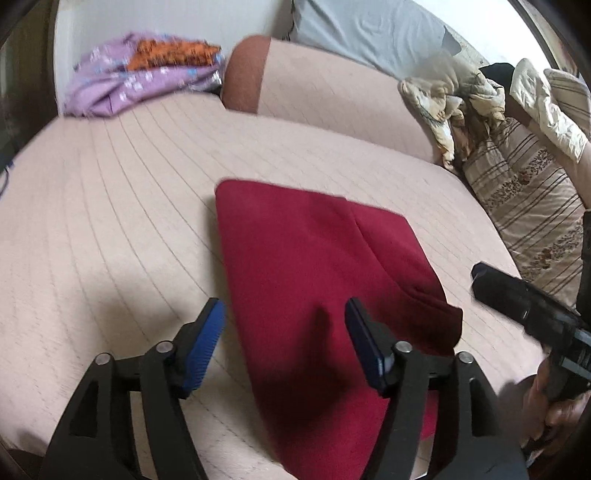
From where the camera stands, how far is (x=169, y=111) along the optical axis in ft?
1.26

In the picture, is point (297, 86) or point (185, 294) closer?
point (185, 294)

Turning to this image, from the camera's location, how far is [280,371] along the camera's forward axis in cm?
11.4

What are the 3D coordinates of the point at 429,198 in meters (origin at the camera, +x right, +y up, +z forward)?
(0.304, 0.092, 0.446)

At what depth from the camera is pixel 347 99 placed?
1.693ft

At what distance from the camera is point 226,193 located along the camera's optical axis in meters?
0.21

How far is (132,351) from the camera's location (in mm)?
132

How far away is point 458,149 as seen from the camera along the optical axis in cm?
60.6

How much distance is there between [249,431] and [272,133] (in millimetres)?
481

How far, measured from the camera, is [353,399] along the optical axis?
0.332 ft

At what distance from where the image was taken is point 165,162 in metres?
0.29

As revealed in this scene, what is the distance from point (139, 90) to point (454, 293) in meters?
0.73

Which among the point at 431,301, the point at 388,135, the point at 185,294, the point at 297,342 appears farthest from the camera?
the point at 388,135

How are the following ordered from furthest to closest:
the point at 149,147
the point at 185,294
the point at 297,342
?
the point at 149,147 → the point at 185,294 → the point at 297,342

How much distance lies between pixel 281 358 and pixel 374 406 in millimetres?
63

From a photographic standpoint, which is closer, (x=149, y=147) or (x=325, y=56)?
(x=149, y=147)

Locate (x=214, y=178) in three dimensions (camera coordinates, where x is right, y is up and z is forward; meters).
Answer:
(-0.111, 0.086, 0.293)

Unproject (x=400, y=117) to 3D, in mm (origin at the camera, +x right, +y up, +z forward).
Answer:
(317, 362, 556)

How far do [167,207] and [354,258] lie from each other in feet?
0.70

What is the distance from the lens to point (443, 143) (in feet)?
1.93

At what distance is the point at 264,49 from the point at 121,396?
0.67m

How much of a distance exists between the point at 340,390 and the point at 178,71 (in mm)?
647
